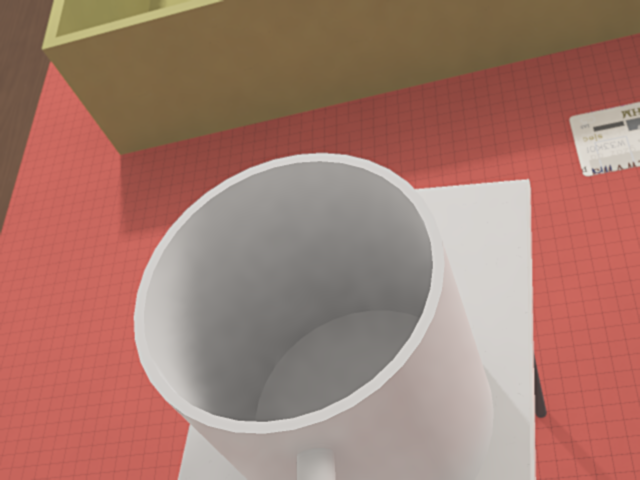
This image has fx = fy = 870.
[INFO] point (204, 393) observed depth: 11 inches
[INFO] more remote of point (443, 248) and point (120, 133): Point (120, 133)
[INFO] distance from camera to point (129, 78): 26 inches
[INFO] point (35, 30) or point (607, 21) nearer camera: Point (607, 21)
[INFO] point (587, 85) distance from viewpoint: 24 inches
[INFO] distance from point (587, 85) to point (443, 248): 17 inches
